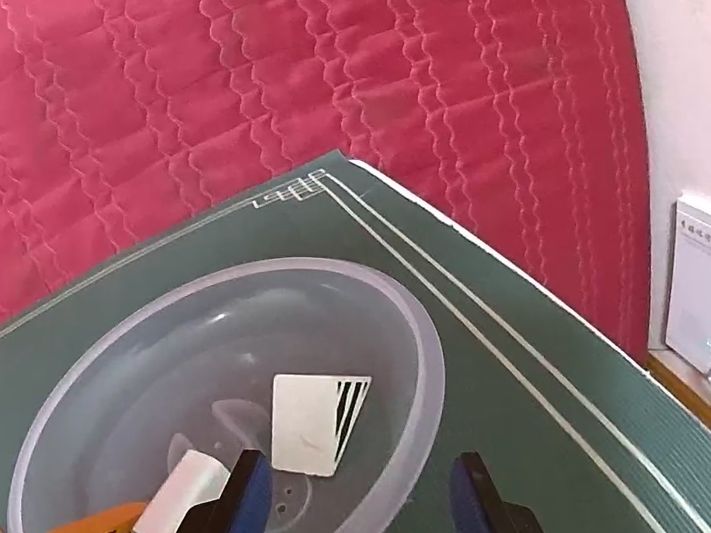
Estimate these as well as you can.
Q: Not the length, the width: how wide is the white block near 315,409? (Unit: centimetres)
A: 3.6 centimetres
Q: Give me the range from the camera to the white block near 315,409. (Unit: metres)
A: 0.201 metres
